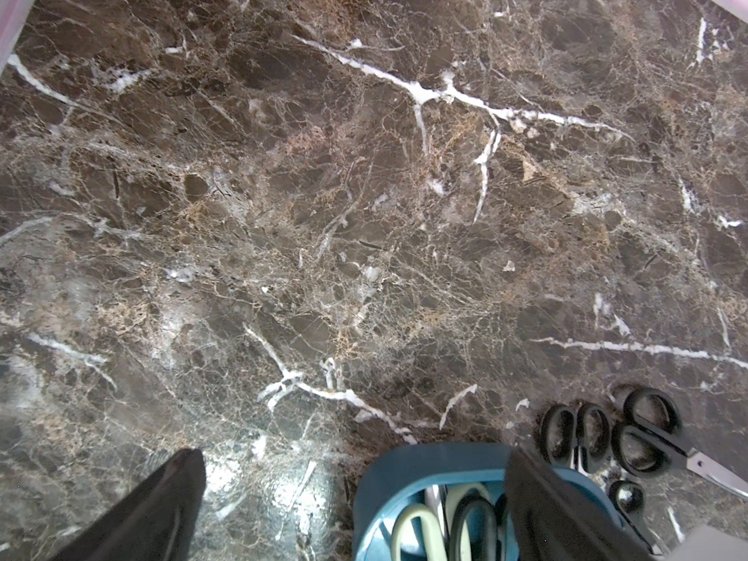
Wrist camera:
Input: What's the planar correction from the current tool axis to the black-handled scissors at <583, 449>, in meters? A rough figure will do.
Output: right: 0.18 metres, down: 0.14 metres
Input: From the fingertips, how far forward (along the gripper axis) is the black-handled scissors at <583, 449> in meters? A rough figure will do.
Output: approx. 0.11 metres
